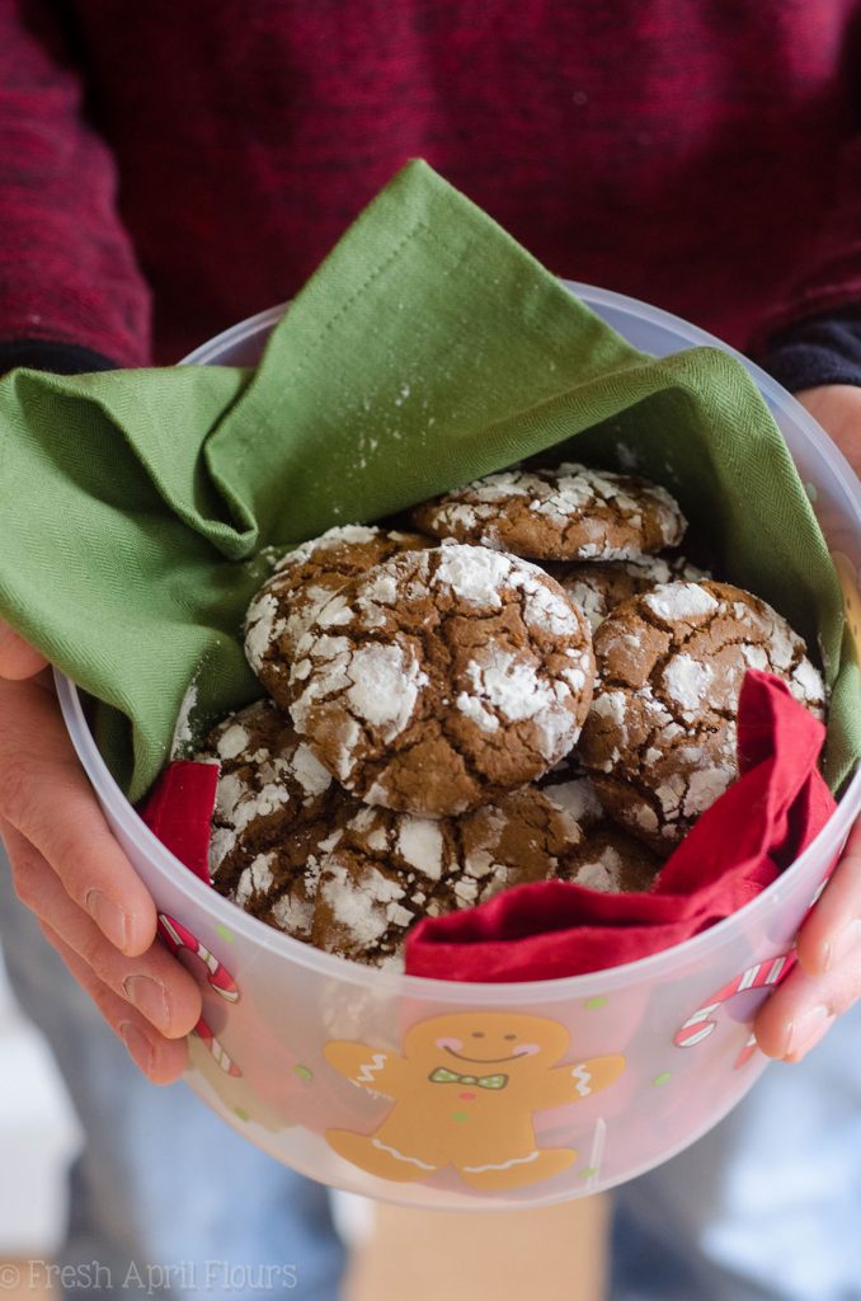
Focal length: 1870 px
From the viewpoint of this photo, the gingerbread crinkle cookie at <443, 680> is 44.0cm away.
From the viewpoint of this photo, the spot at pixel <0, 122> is 59.6cm away.
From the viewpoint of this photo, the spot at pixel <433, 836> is 44.3cm away.
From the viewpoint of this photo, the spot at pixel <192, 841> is 44.5cm away.
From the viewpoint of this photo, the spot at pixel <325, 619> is 45.2cm away.
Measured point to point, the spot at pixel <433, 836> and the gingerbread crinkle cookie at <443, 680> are 3.7cm apart.
